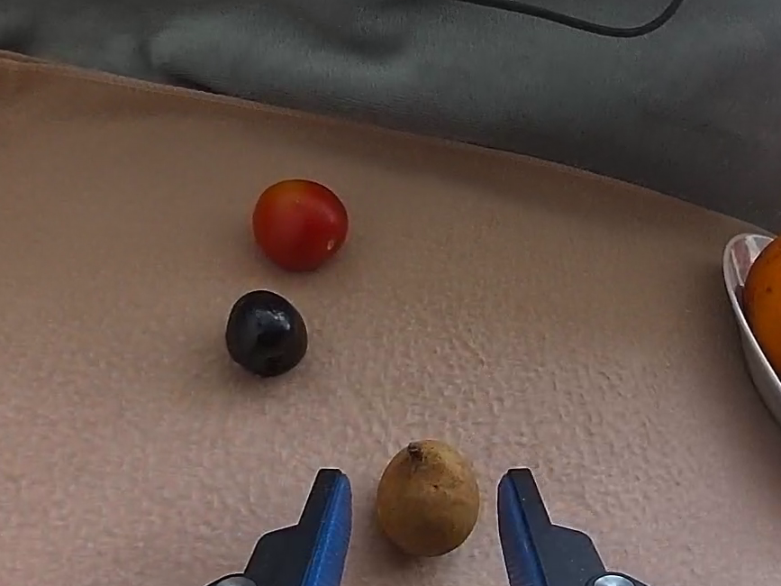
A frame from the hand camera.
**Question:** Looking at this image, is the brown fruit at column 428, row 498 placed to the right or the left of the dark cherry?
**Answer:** right

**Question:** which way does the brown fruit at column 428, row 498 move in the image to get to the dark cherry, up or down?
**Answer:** up

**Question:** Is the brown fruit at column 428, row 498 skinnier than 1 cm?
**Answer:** nope

